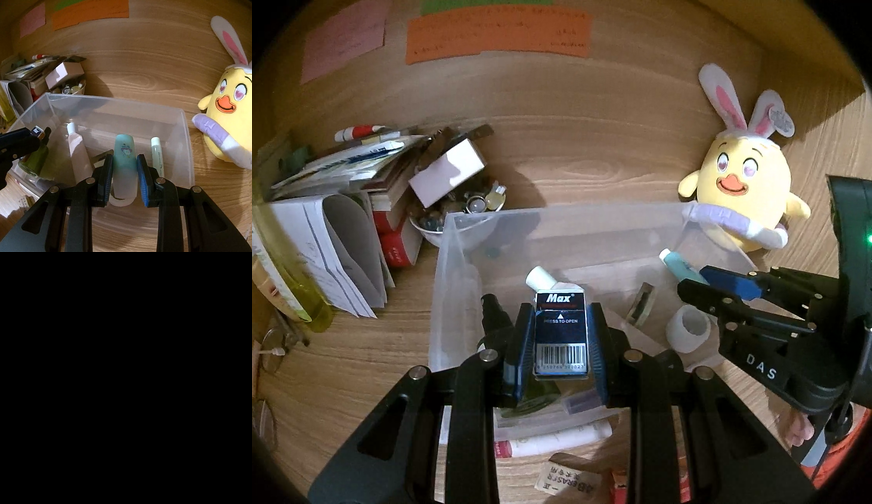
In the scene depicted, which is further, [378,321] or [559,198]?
[559,198]

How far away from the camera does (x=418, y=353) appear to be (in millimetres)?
161

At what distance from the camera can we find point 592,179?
0.321 metres

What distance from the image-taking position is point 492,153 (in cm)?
26.5

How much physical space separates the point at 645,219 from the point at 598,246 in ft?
0.181

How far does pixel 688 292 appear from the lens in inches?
6.21

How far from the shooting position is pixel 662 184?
1.158ft

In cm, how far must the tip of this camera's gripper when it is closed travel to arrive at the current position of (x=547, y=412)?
7.5

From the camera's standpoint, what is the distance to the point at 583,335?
0.365 feet

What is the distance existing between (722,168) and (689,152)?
0.261 ft

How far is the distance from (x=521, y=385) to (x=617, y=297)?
17.5cm

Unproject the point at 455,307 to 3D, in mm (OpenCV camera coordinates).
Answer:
(-70, 36, 140)

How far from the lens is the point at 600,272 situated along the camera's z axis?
0.252 metres

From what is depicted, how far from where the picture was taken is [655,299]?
0.749ft

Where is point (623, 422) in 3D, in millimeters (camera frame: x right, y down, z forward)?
(45, 126, 139)

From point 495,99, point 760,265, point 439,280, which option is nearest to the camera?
point 439,280

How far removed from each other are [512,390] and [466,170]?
0.639ft

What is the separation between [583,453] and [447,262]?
0.160 meters

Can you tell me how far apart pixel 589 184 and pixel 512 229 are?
0.549 ft

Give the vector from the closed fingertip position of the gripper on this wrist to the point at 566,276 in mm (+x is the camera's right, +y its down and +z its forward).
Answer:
(4, -9, 112)

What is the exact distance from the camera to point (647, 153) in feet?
1.020

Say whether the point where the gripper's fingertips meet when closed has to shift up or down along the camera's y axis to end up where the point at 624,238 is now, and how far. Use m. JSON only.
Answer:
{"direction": "up", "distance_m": 0.048}

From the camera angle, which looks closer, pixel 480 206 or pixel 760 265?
pixel 480 206

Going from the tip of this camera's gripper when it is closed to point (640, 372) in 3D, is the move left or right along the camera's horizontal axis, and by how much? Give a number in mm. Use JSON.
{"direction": "right", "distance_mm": 25}

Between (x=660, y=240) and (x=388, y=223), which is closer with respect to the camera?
(x=388, y=223)

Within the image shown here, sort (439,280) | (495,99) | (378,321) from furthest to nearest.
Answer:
(495,99) > (378,321) > (439,280)

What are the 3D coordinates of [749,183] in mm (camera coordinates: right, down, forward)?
(238, -86, 224)
